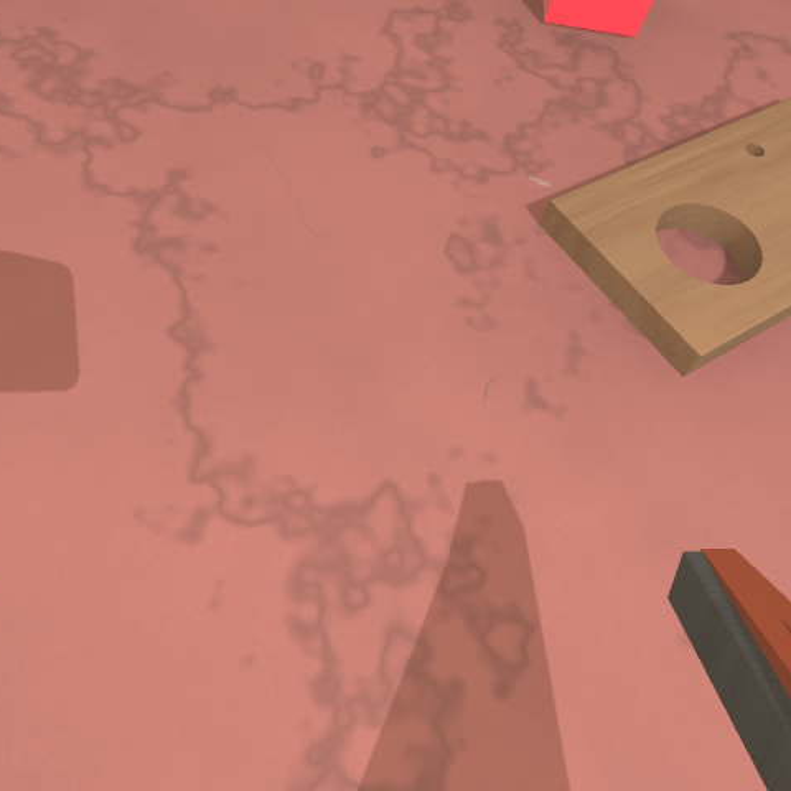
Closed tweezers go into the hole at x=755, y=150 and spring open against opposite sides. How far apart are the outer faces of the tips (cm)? ~0.5 centimetres.
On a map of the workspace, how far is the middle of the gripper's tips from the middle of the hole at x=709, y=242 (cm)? ~12.1 centimetres.
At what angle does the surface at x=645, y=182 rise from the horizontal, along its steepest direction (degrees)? ~0 degrees.
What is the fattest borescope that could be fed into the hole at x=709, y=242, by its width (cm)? ~2.3 centimetres.
